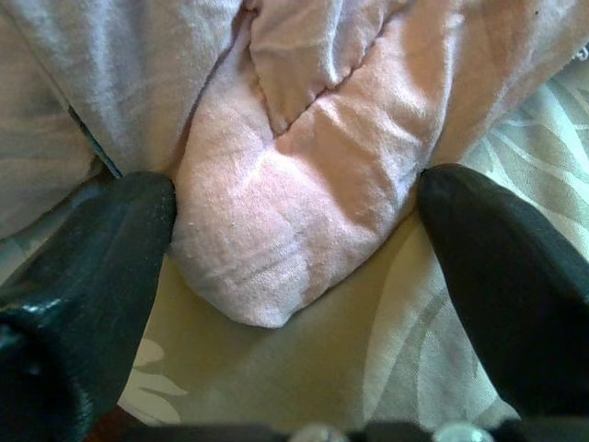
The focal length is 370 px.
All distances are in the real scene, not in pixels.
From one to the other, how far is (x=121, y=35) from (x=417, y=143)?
0.228 ft

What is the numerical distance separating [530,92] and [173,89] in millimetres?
89

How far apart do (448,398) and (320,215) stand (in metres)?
0.056

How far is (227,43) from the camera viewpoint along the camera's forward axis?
0.274 feet

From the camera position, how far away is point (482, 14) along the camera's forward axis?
8.6cm

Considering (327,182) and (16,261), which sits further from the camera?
(16,261)

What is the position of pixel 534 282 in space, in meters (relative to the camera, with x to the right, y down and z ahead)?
(0.041, 0.011, 0.061)

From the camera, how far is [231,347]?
4.08 inches

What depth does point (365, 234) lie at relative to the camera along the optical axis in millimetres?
95

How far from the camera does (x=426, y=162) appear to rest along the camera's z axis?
98 millimetres

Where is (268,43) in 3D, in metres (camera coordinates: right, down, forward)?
(-0.005, -0.040, 0.084)

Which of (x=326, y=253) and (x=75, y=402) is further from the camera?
(x=326, y=253)

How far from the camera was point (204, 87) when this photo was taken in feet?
0.287

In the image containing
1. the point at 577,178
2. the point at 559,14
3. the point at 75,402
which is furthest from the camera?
the point at 577,178

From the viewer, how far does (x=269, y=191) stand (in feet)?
0.297

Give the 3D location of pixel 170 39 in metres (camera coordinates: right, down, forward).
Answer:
(-0.024, -0.037, 0.075)

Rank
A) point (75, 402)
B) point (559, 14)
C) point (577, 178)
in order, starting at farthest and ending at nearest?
point (577, 178), point (559, 14), point (75, 402)

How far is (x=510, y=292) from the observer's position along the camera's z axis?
66 millimetres

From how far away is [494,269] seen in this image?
70 mm

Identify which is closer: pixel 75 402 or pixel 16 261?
pixel 75 402

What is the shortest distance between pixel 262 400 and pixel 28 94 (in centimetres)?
9.3

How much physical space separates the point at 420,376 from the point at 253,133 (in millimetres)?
75

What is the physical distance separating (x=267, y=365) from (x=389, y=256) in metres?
0.045
